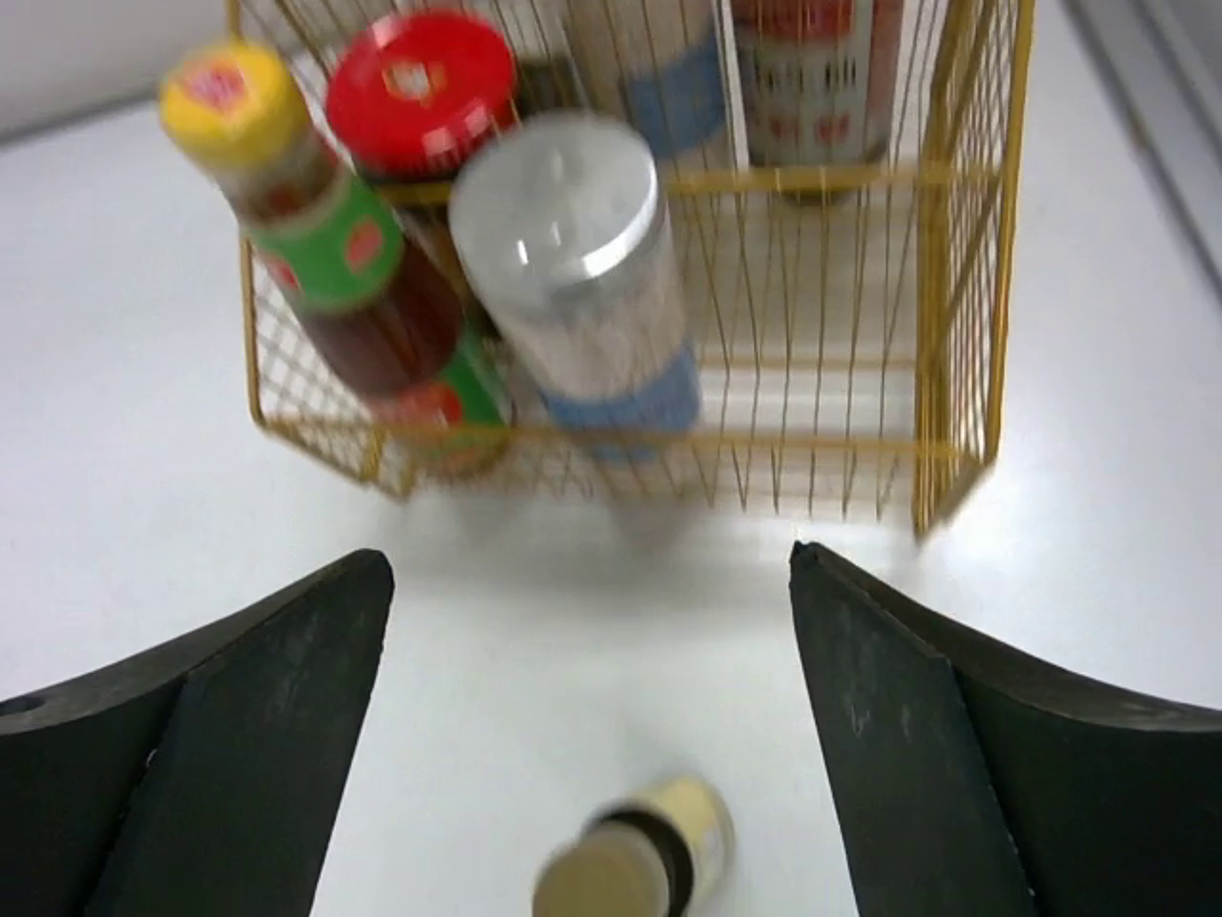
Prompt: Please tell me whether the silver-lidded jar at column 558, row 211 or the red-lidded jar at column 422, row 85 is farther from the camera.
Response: red-lidded jar

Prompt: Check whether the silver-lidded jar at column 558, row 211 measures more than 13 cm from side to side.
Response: No.

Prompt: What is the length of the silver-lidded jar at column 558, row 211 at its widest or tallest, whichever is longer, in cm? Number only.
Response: 9.7

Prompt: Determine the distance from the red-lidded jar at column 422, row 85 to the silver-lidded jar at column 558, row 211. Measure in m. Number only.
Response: 0.089

